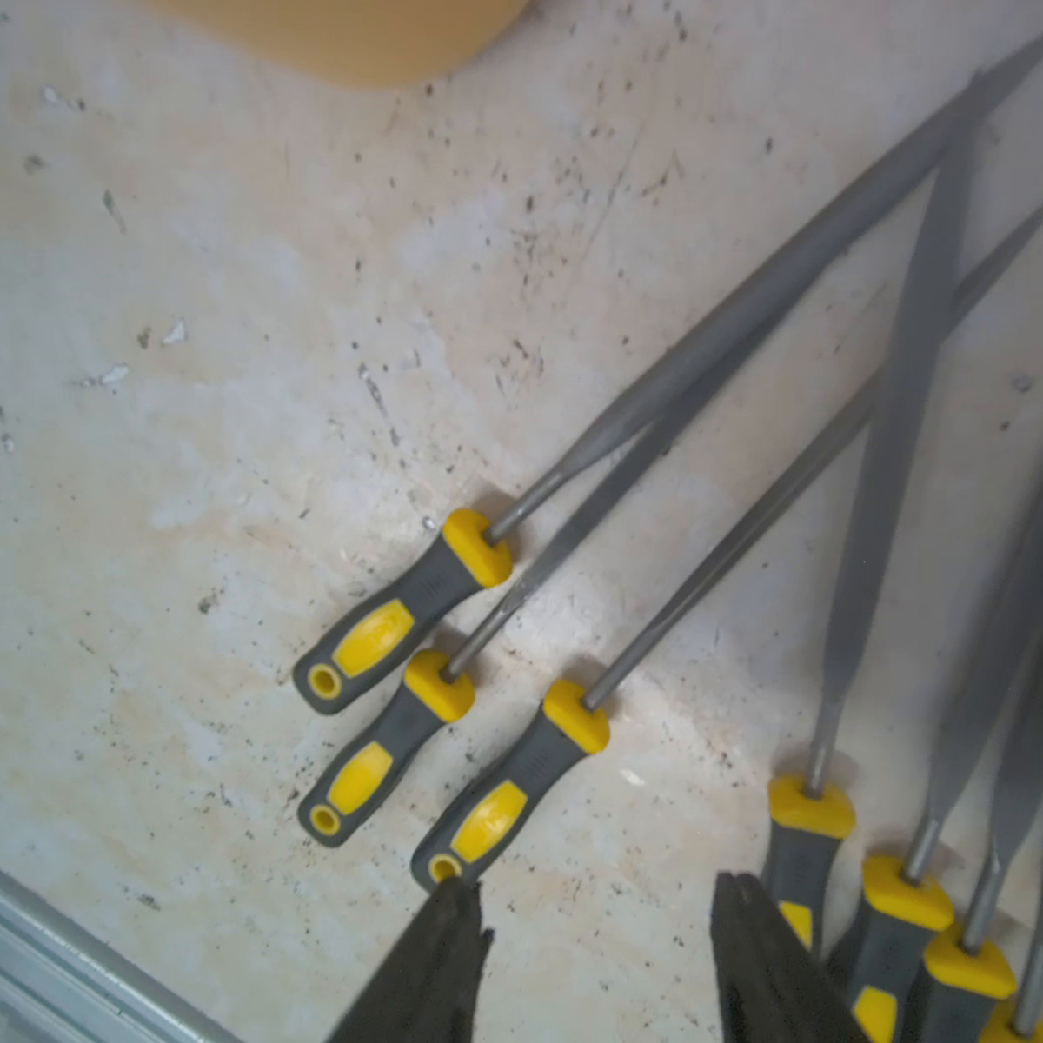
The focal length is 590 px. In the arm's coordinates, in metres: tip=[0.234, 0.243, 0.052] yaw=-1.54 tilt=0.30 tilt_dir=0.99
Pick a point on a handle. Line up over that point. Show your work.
Handle: pixel (382, 627)
Going straight down, the gripper lands at: (648, 727)
Error right in the image ≈ -0.058 m
Error up in the image ≈ 0.021 m
Image right, in the arm's axes = (cos(yaw), sin(yaw)) = (cos(-1.54), sin(-1.54)) = (0.031, -1.000)
Image up, in the arm's axes = (-sin(yaw), cos(yaw)) = (1.000, 0.031)
Move = error right × image right + error up × image up = -0.058 × (0.031, -1.000) + 0.021 × (1.000, 0.031) = (0.019, 0.059) m
Goal = tip + move = (0.234, 0.243) + (0.019, 0.059) = (0.253, 0.302) m
Distance to move = √(0.019² + 0.059²) = 0.062 m
Already lined up (within 0.02 m)? 0.062 ≥ 0.02, so no
